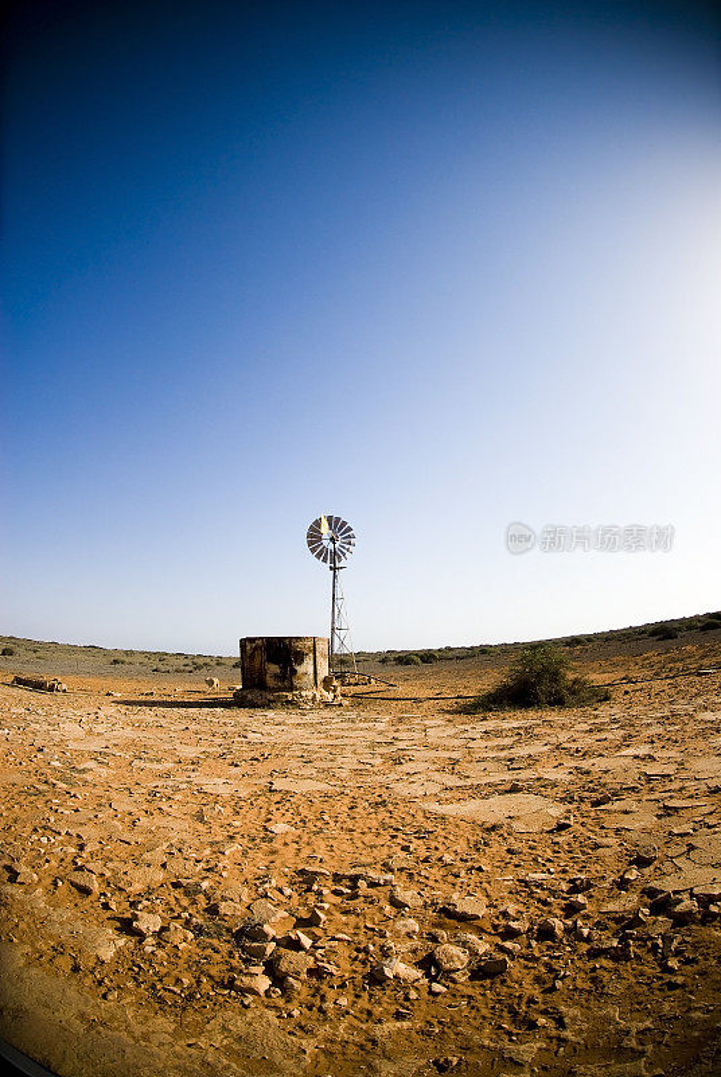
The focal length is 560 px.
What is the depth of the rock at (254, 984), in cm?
245.4
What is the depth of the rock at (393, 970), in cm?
255.9
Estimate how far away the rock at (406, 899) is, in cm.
326.0
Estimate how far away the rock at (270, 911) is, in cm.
305.5
